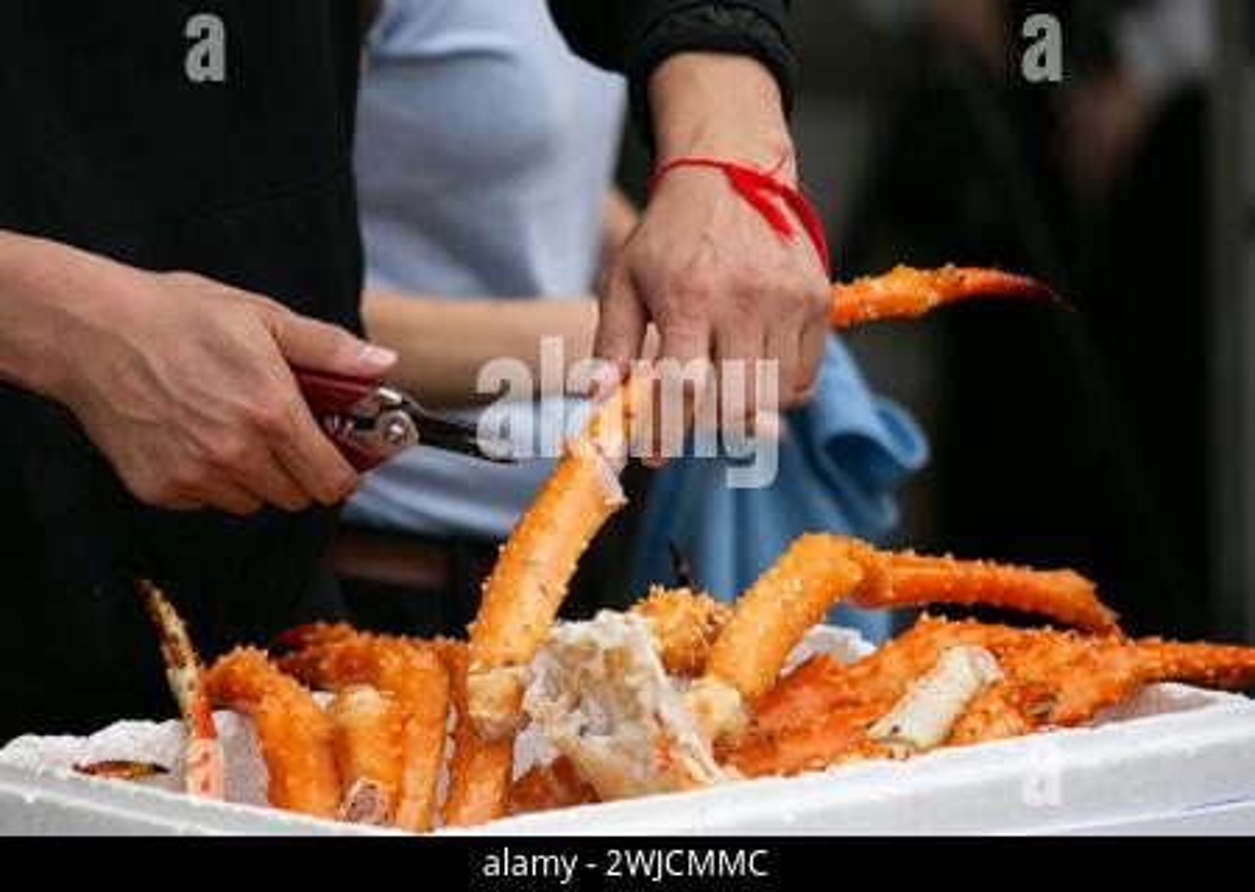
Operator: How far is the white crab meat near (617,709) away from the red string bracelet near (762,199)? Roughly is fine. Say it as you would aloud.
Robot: Thirty centimetres
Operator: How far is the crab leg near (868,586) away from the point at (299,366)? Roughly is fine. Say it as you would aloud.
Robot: Thirty centimetres
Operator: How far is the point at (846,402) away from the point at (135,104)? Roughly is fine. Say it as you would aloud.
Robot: Seventy-three centimetres
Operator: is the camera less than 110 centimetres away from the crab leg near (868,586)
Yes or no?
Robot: No
